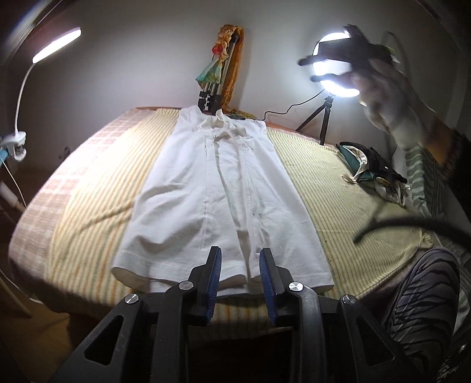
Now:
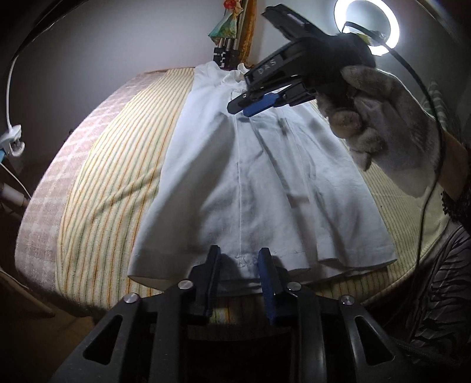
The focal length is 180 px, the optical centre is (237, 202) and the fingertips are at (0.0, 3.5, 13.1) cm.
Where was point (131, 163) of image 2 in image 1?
[114, 192]
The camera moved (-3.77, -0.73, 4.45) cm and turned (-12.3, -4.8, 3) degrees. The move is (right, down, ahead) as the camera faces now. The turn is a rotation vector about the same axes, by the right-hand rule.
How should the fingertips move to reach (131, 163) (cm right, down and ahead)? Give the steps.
Match in image 1: (114, 192)
Lens distortion: too large to triangulate
Depth: about 17.1 cm
Right of the camera: about -11.7 cm
Down from the camera: about -4.4 cm
From the fingertips = (right, down, depth) - fingertips = (-11.7, -4.4, 17.1) - (0.0, 3.5, 13.1) = (-11.7, -7.9, 4.0) cm
Between the fingers? no
